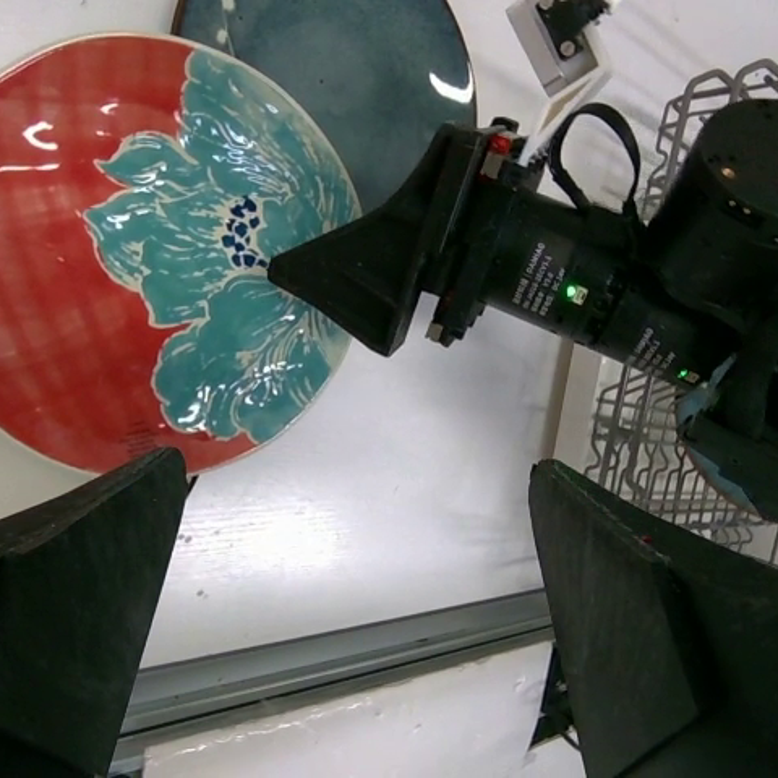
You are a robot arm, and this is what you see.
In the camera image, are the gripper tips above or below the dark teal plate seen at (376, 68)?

In the camera image, the gripper tips are below the dark teal plate seen at (376, 68).

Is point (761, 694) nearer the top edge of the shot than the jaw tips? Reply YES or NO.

NO.

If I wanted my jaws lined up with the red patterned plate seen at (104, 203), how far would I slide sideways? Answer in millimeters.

Looks like 128 mm left.

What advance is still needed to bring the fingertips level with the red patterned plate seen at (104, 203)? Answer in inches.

Around 7.1 in to go.

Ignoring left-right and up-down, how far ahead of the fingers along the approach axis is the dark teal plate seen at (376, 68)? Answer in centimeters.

I'd say 33.3 cm.

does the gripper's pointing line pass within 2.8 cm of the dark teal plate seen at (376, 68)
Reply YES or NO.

NO

